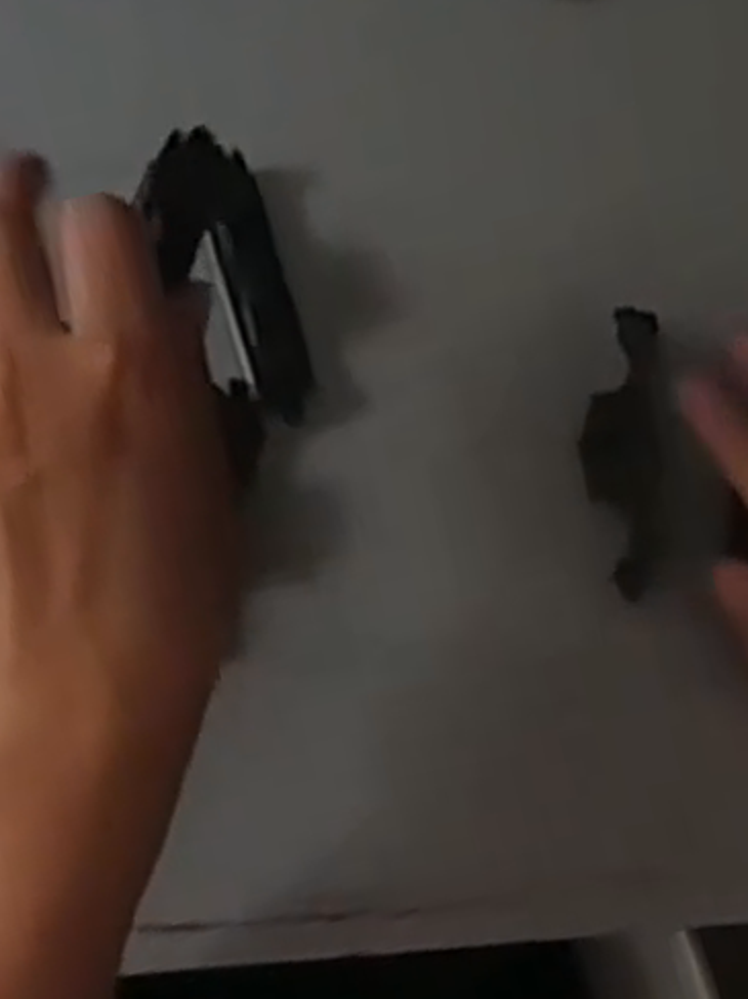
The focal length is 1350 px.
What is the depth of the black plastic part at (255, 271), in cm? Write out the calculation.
Edge pixels: (227, 153), (304, 415)
Physical span ≈ 7.8 cm
Span in pixels = √((304 - 227)² + (415 - 153)²) = 273 px
Distance from the camera = focal length · physical span / span in pixels = 1350 · 7.8 / 273 = 38.6 cm
